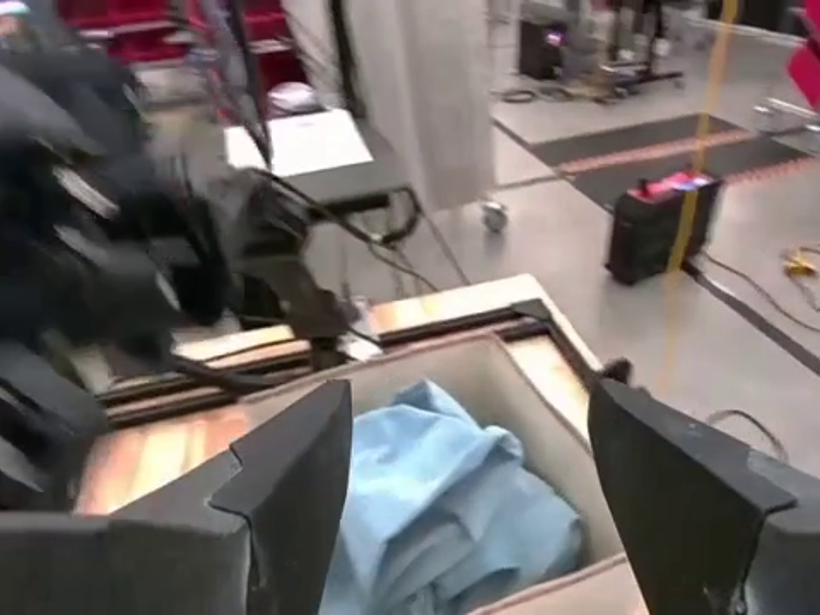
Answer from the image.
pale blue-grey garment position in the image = (x=445, y=487)
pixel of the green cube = Not in view
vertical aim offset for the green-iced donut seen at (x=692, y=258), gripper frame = Not found
